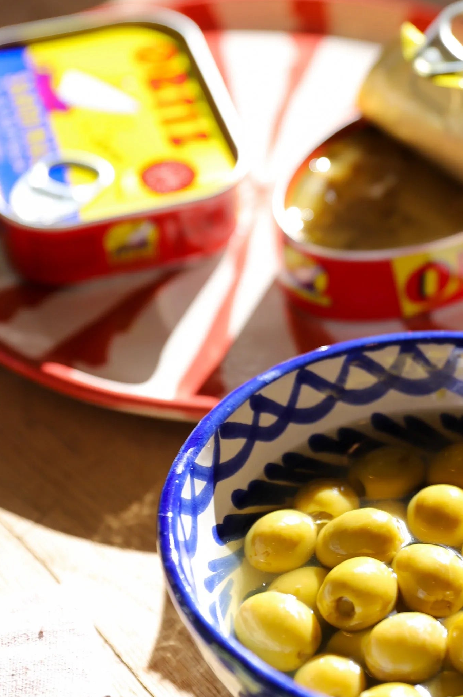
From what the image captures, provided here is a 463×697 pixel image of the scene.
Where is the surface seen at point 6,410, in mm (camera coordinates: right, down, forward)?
(-110, 30, 664)

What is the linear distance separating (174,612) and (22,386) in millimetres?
160

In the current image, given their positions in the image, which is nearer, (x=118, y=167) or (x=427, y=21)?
(x=118, y=167)

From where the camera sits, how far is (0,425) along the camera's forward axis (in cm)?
66

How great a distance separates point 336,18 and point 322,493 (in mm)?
452

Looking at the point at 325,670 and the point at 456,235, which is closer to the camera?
the point at 325,670

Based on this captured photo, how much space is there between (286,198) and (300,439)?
193 mm

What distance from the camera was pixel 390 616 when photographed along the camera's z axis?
457 mm

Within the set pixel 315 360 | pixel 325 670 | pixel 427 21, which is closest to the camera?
pixel 325 670

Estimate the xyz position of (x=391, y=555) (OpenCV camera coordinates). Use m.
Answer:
(0.06, 0.07, 0.48)

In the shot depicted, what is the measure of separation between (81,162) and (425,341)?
0.82 feet

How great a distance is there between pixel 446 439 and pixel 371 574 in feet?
0.30

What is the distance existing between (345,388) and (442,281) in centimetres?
15

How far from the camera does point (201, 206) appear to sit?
2.25ft

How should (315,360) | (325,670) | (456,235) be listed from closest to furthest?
(325,670)
(315,360)
(456,235)

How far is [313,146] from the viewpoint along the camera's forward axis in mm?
702

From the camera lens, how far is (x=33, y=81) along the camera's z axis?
2.46ft

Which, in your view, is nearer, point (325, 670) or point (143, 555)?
point (325, 670)

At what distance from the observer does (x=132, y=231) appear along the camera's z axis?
68 cm

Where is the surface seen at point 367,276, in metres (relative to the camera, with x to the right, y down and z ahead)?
(0.07, -0.03, 0.64)

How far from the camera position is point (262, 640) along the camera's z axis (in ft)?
1.49

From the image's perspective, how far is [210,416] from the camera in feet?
1.63

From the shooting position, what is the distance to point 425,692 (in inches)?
17.3
